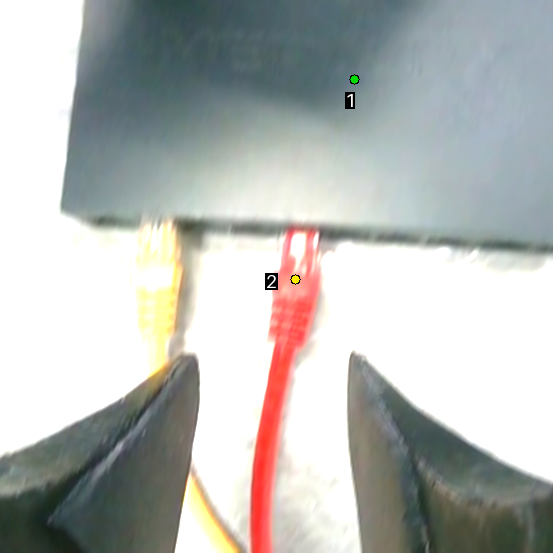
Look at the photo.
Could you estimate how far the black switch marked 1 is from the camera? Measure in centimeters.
~16.6 cm
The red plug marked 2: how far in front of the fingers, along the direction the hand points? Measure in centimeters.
~3.4 cm
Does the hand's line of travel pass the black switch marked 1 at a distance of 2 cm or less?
no
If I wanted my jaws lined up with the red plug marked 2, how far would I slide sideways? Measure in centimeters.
right: 0.6 cm
